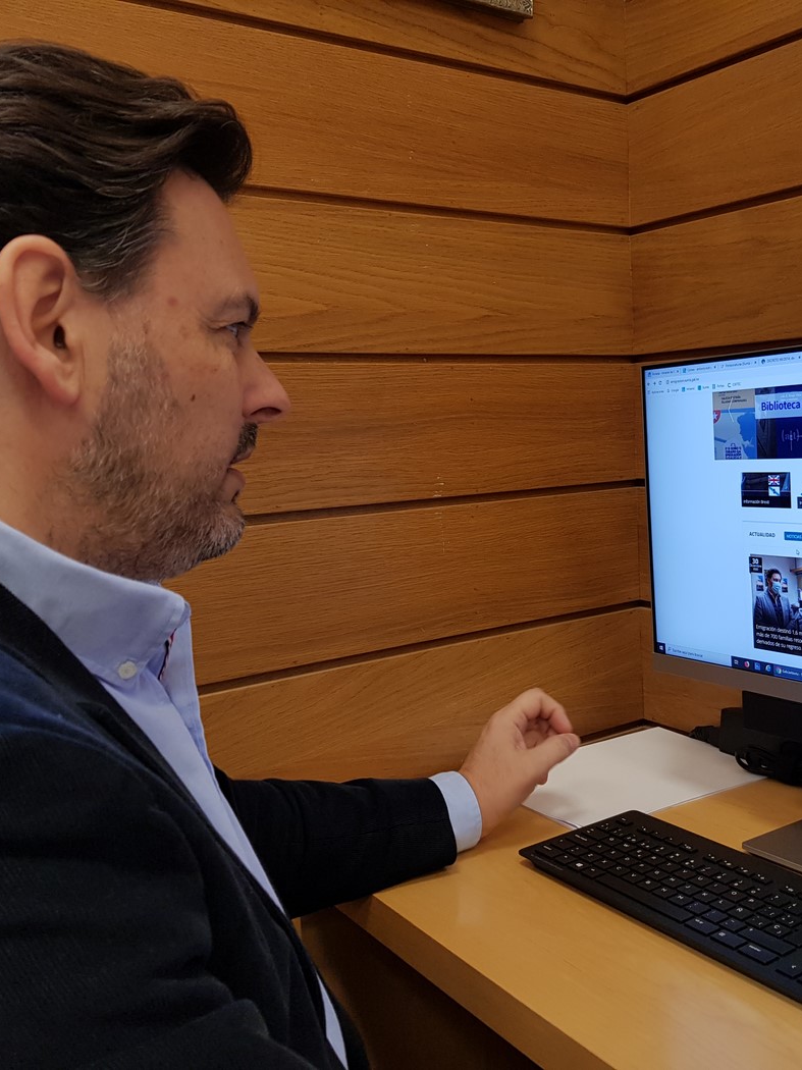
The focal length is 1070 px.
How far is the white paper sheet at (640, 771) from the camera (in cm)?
124.4
